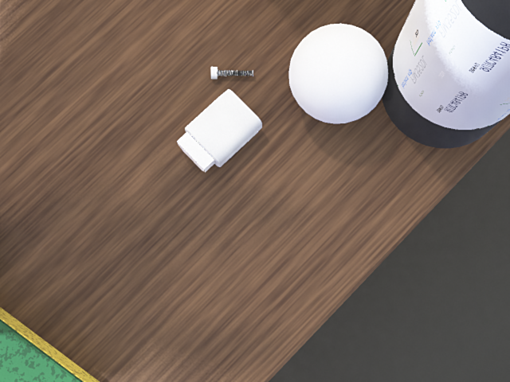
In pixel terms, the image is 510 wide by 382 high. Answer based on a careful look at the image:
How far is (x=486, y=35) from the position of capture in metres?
0.262

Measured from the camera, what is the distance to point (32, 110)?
411mm

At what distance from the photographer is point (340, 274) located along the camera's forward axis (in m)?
0.389

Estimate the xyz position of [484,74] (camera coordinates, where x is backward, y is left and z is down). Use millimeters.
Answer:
(-291, -100, -51)

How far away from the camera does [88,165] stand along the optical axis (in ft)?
1.324

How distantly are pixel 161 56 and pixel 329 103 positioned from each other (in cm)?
11.9

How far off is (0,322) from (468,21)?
0.905 ft

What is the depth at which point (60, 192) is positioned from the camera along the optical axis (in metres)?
0.401

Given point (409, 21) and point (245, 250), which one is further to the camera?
point (245, 250)

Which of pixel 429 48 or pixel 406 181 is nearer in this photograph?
pixel 429 48

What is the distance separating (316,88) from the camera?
362 mm

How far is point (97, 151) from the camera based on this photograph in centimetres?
40.5

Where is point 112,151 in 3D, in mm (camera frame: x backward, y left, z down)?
(-405, 87, -24)

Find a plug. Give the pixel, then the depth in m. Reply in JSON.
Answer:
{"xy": [219, 131], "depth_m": 0.388}

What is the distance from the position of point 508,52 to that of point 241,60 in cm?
18.7

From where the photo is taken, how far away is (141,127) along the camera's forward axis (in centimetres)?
40.8

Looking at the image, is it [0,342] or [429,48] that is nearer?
[429,48]

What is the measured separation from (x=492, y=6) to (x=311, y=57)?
0.424 feet
